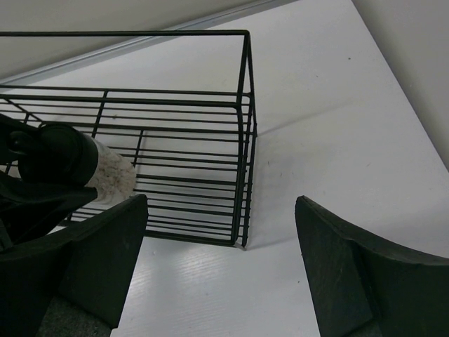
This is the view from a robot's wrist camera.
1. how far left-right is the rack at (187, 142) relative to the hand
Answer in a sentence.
Laterally, the rack at (187, 142) lies away from the gripper tips by 7.4cm left.
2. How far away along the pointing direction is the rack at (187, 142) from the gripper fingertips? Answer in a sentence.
The approach-axis offset between the TCP and the rack at (187, 142) is 27.5cm.
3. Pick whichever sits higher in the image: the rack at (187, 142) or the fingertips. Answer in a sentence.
The rack at (187, 142) is higher in the image.
